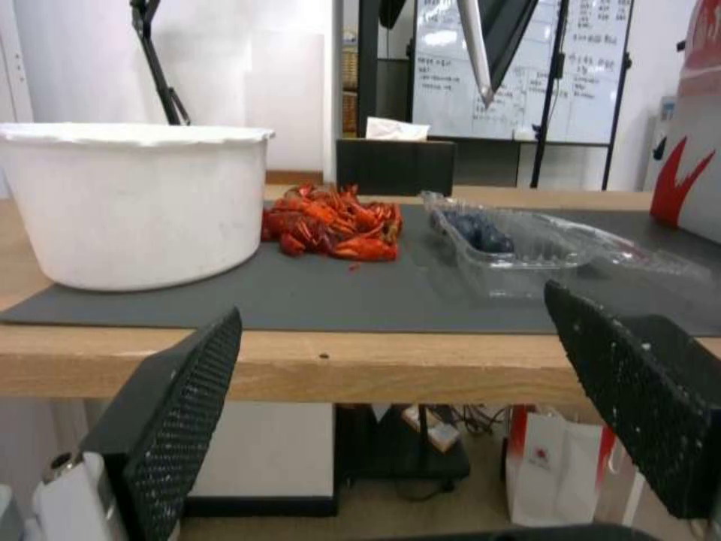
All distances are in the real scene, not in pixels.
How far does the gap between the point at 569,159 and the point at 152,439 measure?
3.213 metres

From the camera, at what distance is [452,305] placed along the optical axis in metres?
0.292

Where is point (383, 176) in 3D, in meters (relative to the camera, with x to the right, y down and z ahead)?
(0.047, -0.141, 0.706)

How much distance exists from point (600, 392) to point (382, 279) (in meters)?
0.243

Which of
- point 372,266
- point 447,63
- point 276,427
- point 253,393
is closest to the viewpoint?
point 253,393

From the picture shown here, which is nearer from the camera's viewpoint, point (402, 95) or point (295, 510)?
point (295, 510)

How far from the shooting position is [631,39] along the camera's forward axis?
8.011 feet

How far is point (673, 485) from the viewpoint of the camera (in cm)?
7.3

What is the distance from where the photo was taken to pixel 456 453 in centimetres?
120.7

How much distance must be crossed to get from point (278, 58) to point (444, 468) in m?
1.007

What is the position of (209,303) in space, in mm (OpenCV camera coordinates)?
(-115, 17, 282)

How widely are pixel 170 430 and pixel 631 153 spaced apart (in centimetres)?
340.8

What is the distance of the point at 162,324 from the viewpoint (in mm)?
254

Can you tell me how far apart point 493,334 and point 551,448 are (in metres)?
0.932

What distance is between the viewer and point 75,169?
25.6 cm

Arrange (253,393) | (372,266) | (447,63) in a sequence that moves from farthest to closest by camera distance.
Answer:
(447,63) > (372,266) > (253,393)

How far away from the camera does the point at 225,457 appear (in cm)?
105.0

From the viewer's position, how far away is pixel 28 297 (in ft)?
0.936

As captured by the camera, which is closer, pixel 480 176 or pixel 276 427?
pixel 276 427

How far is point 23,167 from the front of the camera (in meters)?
0.261

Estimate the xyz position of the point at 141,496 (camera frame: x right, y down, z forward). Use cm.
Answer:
(-4.1, 3.2, 6.8)

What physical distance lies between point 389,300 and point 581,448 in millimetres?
954
